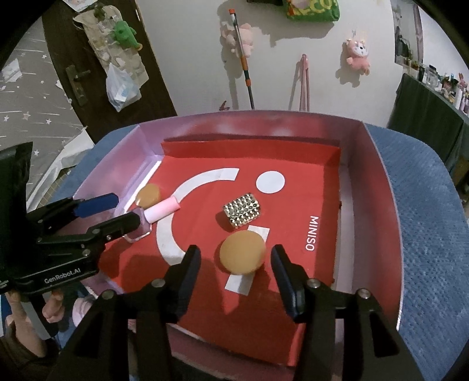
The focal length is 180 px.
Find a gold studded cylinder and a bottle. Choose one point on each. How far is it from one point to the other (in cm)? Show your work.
Gold studded cylinder: pixel (243, 209), depth ≈ 16.0 cm
Bottle: pixel (166, 207), depth ≈ 19.3 cm
Difference in the image plane ≈ 8.4 cm
Depth difference = 19.3 − 16.0 = 3.3 cm
Total distance = √(difference in the image plane² + depth difference²) = √(8.4² + 3.3²) = 9.0 cm
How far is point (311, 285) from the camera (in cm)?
7.4
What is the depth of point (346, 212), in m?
0.152
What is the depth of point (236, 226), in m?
0.163
